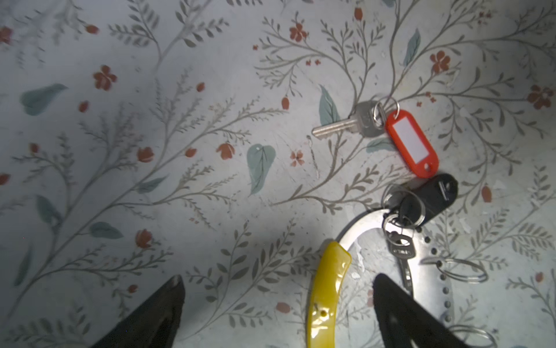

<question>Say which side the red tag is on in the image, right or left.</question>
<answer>Right</answer>
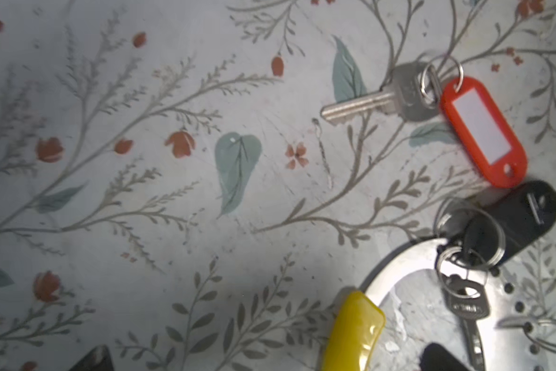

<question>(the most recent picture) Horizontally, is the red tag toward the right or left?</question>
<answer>Right</answer>
